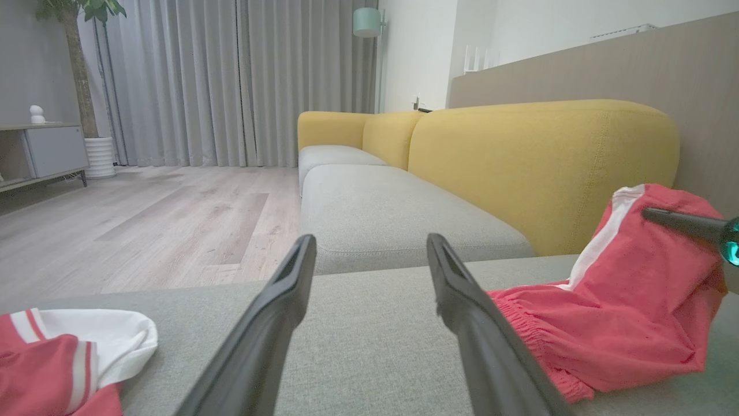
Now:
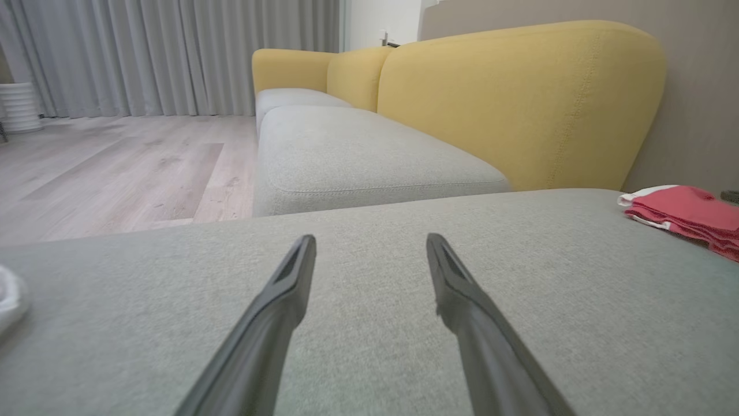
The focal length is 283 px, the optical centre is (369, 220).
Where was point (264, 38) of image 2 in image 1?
[309, 98]
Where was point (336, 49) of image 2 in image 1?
[372, 108]
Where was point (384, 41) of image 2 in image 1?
[416, 105]
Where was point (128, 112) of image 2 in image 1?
[187, 162]
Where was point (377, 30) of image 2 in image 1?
[409, 94]
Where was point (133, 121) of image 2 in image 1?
[191, 171]
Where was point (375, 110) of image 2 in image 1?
[406, 167]
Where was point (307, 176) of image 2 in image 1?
[345, 238]
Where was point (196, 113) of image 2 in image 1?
[246, 165]
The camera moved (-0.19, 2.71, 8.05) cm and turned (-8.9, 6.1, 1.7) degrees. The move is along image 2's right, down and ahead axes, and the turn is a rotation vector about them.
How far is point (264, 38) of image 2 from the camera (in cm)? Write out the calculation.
In image 1: (309, 98)
Lens distortion: small
With the camera's turn undone = (309, 98) rotated by (8.9, -6.1, -1.7) degrees = (265, 39)
Parallax in x = 265 - 264 = 1 px, too small to triangulate
Estimated depth ~ 290.0 cm
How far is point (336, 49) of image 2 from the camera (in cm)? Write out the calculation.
In image 1: (372, 108)
Lens distortion: small
With the camera's turn undone = (372, 108) rotated by (8.9, -6.1, -1.7) degrees = (336, 53)
Parallax in y = 53 - 49 = 4 px, too small to triangulate
Estimated depth ~ 318.2 cm
